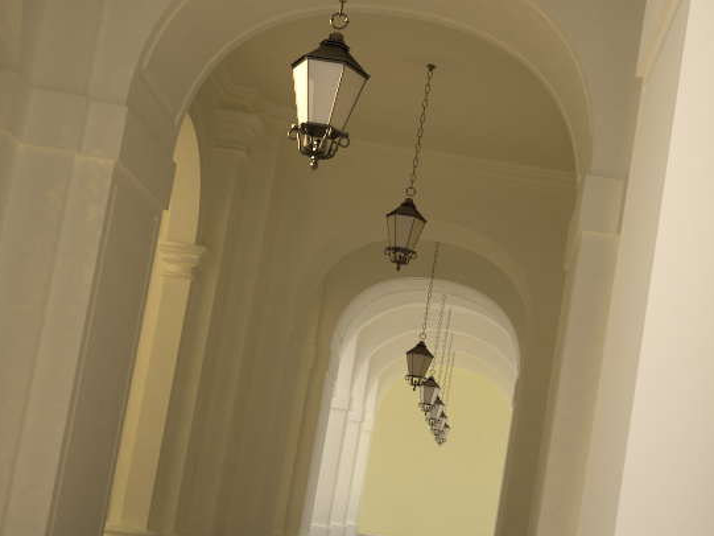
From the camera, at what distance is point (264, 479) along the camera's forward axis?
17065mm

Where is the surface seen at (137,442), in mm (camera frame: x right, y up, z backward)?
(-2843, -2286, -15161)

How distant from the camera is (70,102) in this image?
9.16 m

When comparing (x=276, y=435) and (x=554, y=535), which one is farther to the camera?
(x=276, y=435)

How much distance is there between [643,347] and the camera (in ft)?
13.2

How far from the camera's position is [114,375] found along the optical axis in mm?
9747

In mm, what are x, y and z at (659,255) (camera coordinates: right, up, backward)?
(1079, 46, -4090)

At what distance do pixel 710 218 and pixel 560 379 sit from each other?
14.8 ft

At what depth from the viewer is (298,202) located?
17844 mm

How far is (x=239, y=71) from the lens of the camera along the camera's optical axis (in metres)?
15.8

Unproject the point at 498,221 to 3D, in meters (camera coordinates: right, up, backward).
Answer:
(2.13, 0.70, -17.50)

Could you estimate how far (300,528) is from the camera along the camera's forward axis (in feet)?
69.8

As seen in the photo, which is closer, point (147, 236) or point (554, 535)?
point (554, 535)

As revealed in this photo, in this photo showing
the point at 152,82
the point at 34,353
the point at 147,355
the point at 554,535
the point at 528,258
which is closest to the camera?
the point at 554,535

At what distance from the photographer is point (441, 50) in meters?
13.8

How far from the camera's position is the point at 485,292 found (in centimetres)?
2185

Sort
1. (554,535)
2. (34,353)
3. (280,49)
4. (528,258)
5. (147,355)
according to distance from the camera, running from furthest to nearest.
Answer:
(528,258) > (147,355) > (280,49) > (34,353) > (554,535)

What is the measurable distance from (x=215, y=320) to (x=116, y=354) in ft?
20.8

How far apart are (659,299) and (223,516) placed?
43.9 ft

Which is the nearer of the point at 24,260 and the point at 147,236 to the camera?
the point at 24,260

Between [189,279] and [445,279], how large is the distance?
7507 millimetres

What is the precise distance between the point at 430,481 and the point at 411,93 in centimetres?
2951

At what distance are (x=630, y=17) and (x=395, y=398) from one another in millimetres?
35419
